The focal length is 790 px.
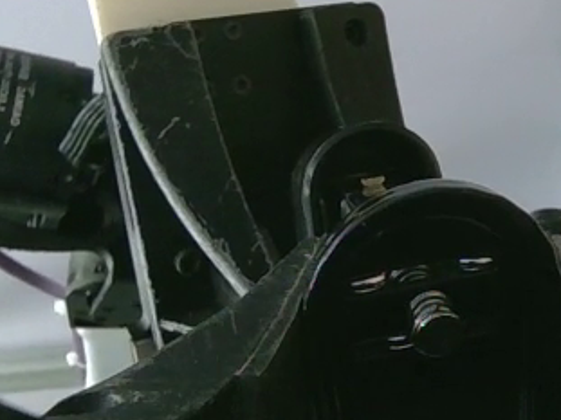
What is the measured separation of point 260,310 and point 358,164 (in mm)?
57

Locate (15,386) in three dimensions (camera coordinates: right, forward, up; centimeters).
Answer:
(-26.4, 89.4, -18.0)

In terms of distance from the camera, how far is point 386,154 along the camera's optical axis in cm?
15.8

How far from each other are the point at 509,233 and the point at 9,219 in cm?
22.7

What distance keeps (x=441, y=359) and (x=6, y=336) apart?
832mm

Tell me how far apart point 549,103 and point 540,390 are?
0.670m

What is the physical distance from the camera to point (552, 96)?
0.730 m

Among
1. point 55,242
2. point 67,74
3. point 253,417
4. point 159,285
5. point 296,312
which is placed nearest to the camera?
point 253,417

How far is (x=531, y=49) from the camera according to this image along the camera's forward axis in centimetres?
70.6

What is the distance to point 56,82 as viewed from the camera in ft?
0.941

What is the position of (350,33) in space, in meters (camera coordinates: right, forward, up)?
(0.020, 0.219, 0.050)

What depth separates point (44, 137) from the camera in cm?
28.3

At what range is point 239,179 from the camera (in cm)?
20.0

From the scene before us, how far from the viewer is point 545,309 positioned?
117mm

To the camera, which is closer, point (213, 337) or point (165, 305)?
point (213, 337)

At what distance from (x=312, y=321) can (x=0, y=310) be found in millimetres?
810

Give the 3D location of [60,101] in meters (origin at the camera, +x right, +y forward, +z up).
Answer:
(-0.072, 0.285, 0.037)

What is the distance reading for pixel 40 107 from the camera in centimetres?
28.3

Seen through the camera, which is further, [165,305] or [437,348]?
[165,305]

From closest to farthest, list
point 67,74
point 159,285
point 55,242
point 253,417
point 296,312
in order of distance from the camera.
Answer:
point 253,417, point 296,312, point 159,285, point 67,74, point 55,242

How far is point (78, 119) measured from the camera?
285 mm

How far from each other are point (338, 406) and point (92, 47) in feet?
2.103

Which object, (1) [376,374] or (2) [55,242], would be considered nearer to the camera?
(1) [376,374]
